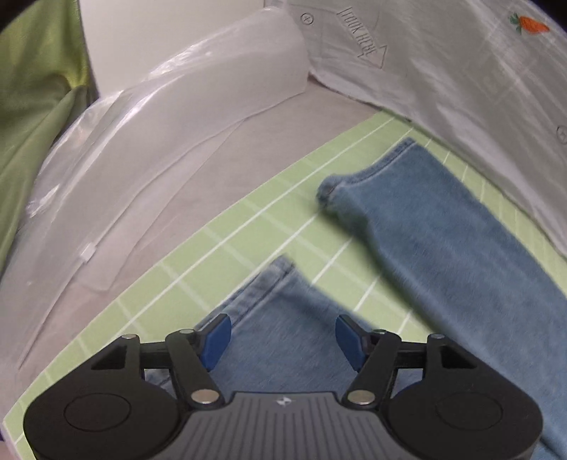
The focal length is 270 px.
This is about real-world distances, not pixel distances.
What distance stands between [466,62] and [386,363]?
1.473ft

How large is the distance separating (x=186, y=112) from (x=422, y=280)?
0.900 ft

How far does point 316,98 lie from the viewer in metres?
0.39

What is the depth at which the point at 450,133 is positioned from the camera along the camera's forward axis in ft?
1.12

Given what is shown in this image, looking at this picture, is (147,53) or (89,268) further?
(147,53)

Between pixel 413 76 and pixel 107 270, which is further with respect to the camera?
pixel 413 76

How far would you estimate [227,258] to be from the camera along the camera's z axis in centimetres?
19.7

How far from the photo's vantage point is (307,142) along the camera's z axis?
30.0 centimetres

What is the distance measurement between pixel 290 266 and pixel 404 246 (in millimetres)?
105

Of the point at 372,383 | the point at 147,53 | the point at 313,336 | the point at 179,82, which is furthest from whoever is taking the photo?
the point at 147,53

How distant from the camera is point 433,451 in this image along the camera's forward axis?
36 millimetres

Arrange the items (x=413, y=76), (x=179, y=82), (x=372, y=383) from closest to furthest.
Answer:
(x=372, y=383)
(x=179, y=82)
(x=413, y=76)

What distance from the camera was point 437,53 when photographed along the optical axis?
0.28 metres

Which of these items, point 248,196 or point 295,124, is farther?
point 295,124

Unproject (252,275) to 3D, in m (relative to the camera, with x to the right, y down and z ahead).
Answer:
(-0.023, 0.015, 0.191)

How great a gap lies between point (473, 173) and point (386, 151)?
0.17 meters

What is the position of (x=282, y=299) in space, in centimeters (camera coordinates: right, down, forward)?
(-0.2, 3.1, 17.6)

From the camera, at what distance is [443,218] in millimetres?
250

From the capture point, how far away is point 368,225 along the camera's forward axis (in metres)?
0.20

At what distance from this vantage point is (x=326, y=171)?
26.8 cm

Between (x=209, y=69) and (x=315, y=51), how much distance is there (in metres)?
0.31

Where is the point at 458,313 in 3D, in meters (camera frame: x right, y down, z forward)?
(0.149, 0.051, 0.187)

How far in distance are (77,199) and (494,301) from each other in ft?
1.28
